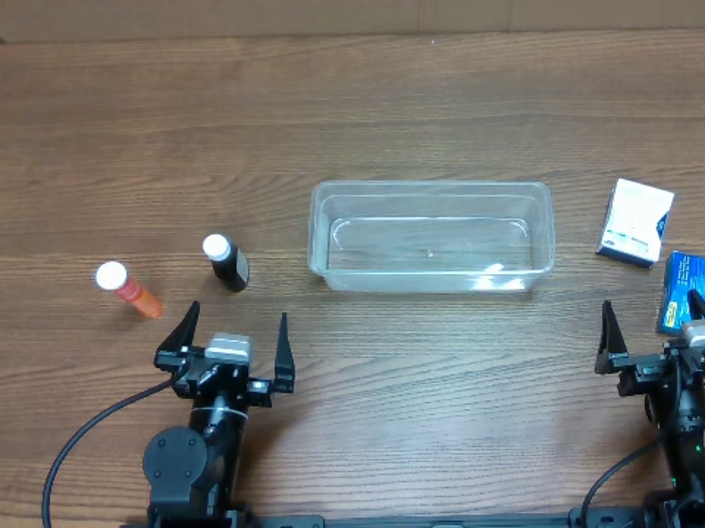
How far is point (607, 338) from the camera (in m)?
0.711
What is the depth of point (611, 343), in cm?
70.4
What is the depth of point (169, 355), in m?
0.688
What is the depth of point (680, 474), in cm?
65.7
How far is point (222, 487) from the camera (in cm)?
65.5
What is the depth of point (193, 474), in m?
0.582
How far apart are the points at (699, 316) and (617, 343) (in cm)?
11.8
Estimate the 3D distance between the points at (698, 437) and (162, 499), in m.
0.473
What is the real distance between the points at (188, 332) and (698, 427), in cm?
53.2
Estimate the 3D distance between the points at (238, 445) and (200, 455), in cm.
9.9
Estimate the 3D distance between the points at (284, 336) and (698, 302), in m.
0.454
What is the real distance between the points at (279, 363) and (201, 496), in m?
0.153
